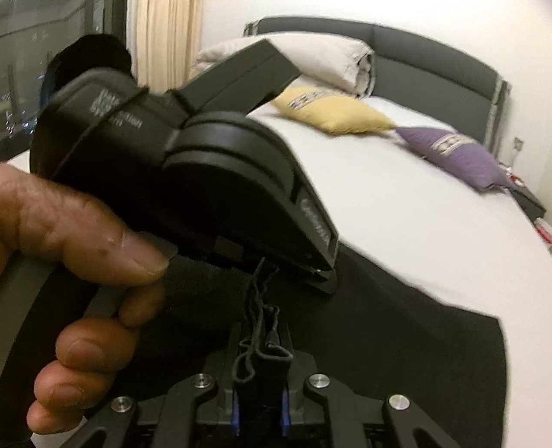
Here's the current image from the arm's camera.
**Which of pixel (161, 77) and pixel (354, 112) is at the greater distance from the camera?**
Pixel (161, 77).

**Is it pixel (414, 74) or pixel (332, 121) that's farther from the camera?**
Pixel (414, 74).

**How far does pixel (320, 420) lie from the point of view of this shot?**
Approximately 0.06 metres.

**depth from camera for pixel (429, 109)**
Approximately 1.53 metres.

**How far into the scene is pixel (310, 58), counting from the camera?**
Approximately 1.23 metres.

